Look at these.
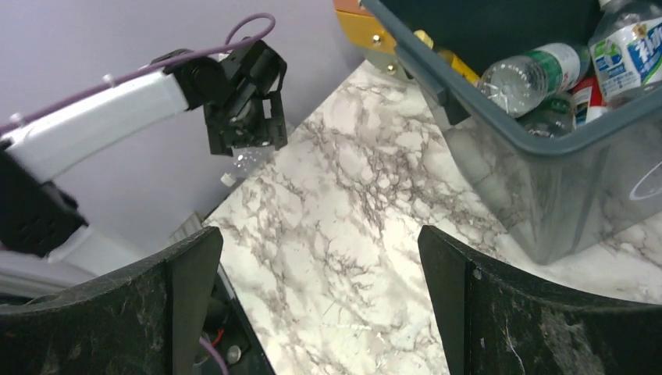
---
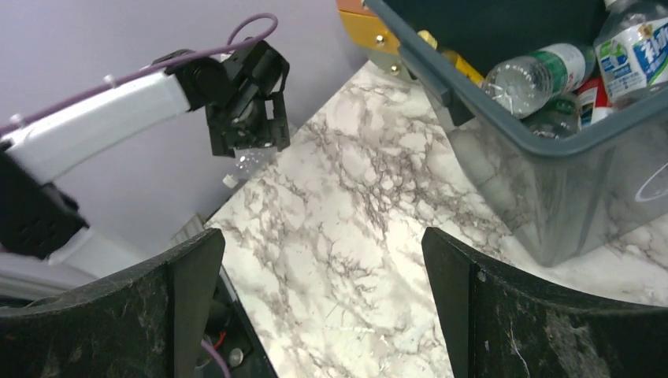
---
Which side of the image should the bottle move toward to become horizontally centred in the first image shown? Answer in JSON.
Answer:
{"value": "left"}
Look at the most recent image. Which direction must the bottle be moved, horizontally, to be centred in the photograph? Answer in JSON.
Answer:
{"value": "left"}
